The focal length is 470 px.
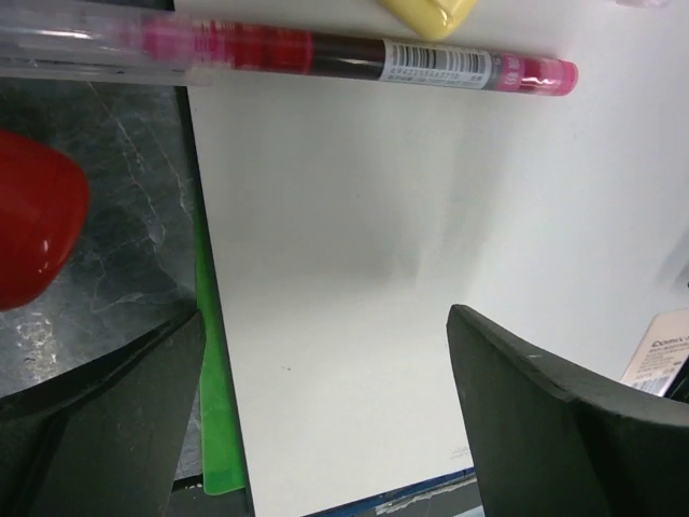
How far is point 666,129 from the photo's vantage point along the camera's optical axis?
15.7cm

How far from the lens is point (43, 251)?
0.09 metres

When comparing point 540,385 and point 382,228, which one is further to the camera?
point 382,228

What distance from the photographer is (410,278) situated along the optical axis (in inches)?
6.29

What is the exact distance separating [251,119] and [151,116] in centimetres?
2.4

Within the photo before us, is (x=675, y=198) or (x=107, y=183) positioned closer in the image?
(x=107, y=183)

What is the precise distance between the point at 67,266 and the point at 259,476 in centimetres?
12.5

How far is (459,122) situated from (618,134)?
0.06 meters

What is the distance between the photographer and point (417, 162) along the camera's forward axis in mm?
135

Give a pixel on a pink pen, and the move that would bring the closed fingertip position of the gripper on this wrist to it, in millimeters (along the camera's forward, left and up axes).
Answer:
(297, 49), offset (-52, 3, 63)

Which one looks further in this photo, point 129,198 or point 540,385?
point 129,198

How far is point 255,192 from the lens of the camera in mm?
125

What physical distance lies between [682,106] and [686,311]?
0.12 meters

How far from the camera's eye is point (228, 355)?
0.509ft

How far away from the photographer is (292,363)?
16.5 cm

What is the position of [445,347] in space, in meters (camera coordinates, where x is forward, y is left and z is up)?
(0.186, -0.040, -0.035)

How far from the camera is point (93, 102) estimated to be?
0.337 ft

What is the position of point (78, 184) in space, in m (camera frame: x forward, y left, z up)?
(0.093, 0.055, 0.015)
